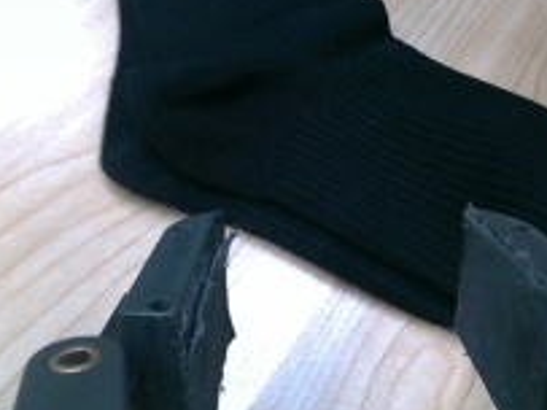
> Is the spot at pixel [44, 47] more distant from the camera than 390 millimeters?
no
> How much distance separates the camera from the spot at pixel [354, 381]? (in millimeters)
140 millimeters
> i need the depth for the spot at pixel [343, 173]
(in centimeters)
17.7 centimeters
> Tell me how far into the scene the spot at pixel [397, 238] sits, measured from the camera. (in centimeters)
16.1 centimeters
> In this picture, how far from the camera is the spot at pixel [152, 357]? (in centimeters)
6.7 centimeters
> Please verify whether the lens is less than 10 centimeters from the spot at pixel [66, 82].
no
